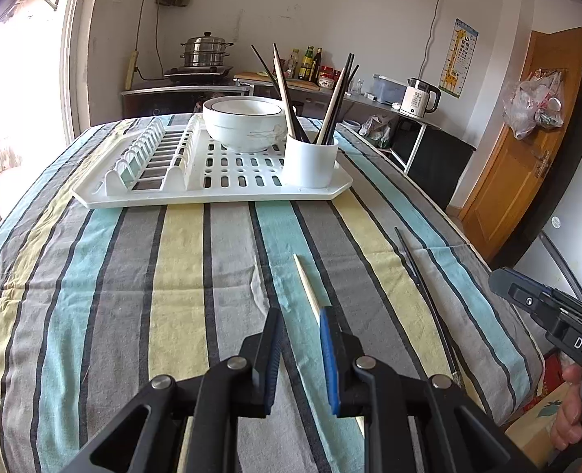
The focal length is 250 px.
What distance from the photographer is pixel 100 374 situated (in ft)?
0.381

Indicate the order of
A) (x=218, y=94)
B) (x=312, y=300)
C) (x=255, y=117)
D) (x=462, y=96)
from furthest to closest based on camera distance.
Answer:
(x=462, y=96)
(x=218, y=94)
(x=255, y=117)
(x=312, y=300)

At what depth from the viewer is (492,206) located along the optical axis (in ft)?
4.562

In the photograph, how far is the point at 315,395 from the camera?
0.466 ft

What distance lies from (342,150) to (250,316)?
0.419 m

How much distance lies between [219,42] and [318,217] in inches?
54.06

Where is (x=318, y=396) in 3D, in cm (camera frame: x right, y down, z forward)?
(1.8, 10.6, 14.1)

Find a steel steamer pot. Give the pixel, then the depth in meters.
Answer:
(204, 53), 1.047 meters

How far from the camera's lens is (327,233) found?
27.5 centimetres

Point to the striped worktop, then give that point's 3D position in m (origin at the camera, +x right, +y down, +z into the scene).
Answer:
[181,263], at (-0.098, 0.023, 0.208)

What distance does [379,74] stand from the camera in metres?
1.410

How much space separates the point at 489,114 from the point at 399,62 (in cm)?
83.8

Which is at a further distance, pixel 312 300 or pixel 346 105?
pixel 346 105

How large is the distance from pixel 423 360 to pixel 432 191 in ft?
6.630

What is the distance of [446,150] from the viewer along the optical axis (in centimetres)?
158.7

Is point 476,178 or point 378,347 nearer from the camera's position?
point 378,347

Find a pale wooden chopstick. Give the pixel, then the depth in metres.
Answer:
(308, 285), 0.211 metres

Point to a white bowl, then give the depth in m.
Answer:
(242, 123), 0.326 m

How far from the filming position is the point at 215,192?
0.283 metres

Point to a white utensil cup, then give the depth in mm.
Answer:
(309, 161), 299 mm

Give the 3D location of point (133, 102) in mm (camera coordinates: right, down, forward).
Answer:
(-930, -803, 1107)

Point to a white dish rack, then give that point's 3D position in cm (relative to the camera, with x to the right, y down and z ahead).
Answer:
(206,182), at (-11.1, -7.2, 31.1)

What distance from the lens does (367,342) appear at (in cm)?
18.0
